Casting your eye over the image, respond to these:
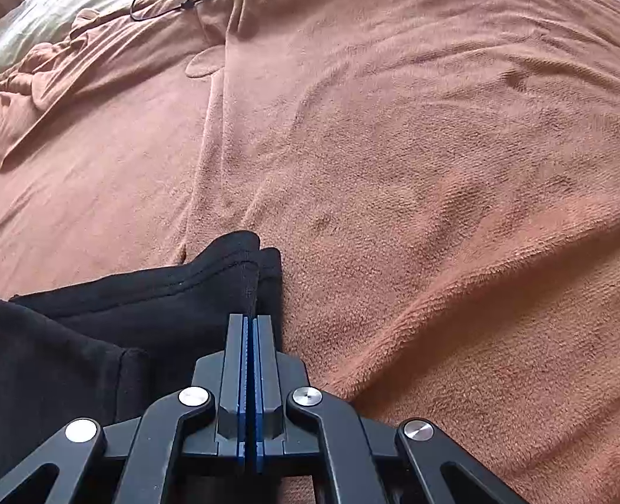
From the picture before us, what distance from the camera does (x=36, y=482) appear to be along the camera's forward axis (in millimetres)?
52

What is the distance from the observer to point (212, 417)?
8.6 cm

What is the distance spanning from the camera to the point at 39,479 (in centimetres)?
5.3

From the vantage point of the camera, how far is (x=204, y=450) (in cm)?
7.5

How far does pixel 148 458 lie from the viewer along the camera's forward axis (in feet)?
0.21
